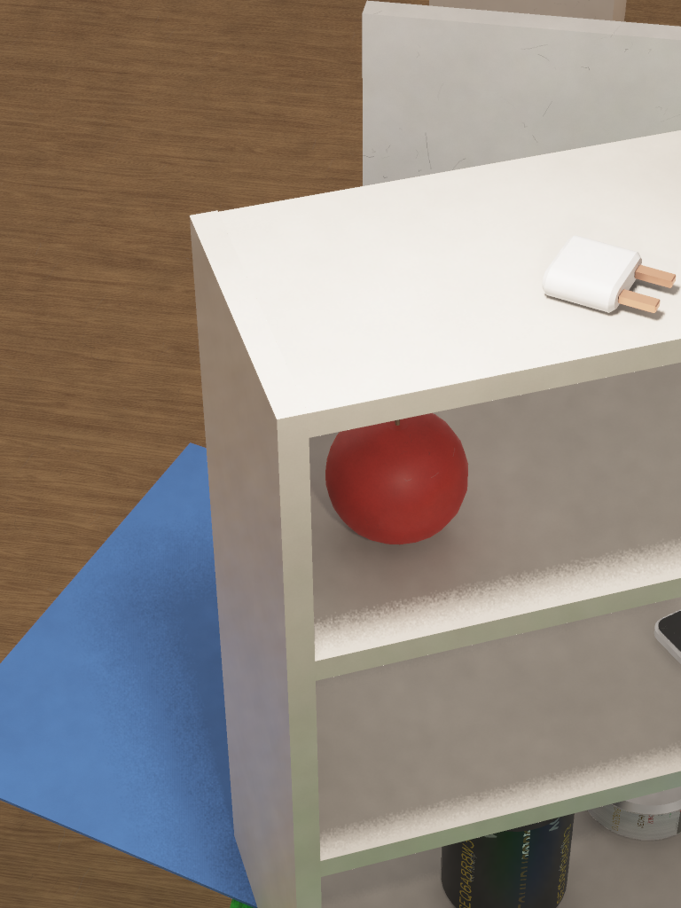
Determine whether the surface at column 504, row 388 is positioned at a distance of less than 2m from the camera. Yes
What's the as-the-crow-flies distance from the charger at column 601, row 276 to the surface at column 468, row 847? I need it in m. 0.43
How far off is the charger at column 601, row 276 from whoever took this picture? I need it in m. 0.94
